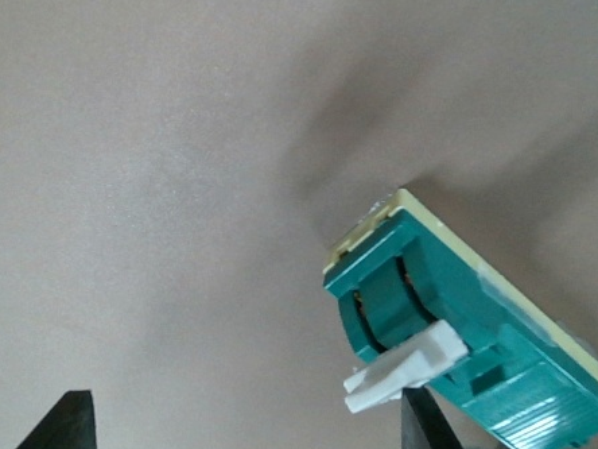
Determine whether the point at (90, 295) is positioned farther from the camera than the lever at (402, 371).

Yes.

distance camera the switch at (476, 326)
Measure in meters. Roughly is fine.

Around 0.17m.

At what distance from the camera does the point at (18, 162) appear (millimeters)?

Around 223mm.

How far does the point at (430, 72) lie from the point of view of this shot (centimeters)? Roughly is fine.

Around 18cm.

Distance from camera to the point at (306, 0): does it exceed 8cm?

Yes.

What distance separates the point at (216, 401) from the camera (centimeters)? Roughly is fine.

Around 28cm.

